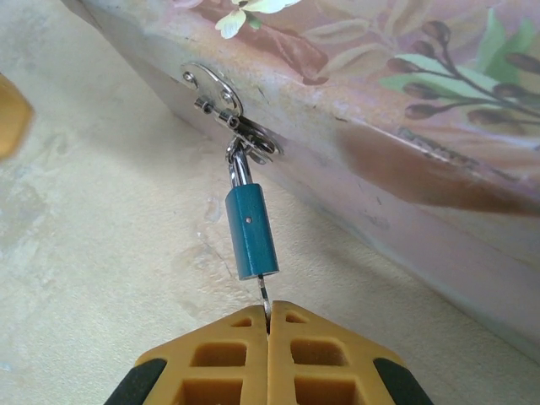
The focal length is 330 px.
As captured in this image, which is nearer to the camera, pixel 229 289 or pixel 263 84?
pixel 263 84

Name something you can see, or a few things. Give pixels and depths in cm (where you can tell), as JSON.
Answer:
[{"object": "tiny dark-blue padlock", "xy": [253, 231], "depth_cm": 8.6}, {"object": "thin silvery key", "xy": [264, 296]}]

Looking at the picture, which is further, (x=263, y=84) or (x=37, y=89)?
(x=37, y=89)

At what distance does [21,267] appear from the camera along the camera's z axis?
192mm

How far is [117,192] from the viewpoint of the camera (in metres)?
0.190

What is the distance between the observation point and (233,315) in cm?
8.4

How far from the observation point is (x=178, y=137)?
0.191 metres

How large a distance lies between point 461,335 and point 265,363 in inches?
2.93

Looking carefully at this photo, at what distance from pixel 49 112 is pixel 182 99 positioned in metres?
0.181

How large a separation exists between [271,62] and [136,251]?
5.30 inches

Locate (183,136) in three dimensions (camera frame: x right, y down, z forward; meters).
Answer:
(-0.048, -0.037, 0.190)

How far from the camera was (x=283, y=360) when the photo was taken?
0.209 ft

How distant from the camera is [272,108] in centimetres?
6.6

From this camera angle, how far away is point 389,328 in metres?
0.112

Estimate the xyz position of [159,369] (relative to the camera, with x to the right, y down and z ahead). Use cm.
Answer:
(-2.0, 3.1, 6.1)

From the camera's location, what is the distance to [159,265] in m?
0.157

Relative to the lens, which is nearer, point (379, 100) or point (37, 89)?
point (379, 100)

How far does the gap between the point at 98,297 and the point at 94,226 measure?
42 millimetres
